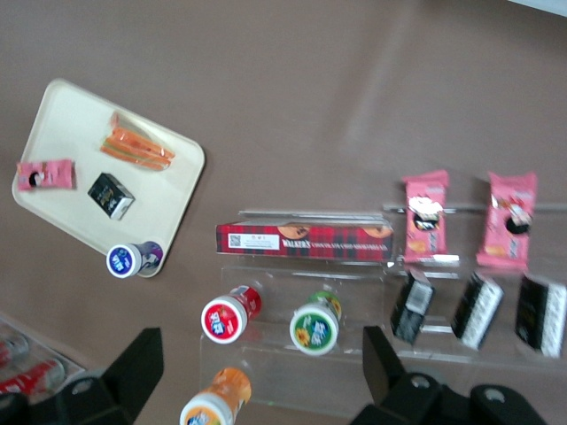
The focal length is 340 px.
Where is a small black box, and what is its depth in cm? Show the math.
Location: (414, 300)
Opposite edges: (399, 338), (424, 274)
Apparent size = sqrt((424 - 399)^2 + (338 - 274)^2) = 69 px
True size: about 7.9 cm
Distance from the camera = focal length * true size / apparent size = 340 * 7.9 / 69 = 38.9 cm
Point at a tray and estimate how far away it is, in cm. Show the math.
Location: (72, 126)
Opposite edges: (76, 237), (134, 113)
Apparent size = sqrt((134 - 76)^2 + (237 - 113)^2) = 137 px
True size: about 27.0 cm
Distance from the camera = focal length * true size / apparent size = 340 * 27.0 / 137 = 67.0 cm
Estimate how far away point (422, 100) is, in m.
0.52
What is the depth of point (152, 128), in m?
0.62
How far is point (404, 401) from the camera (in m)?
0.09
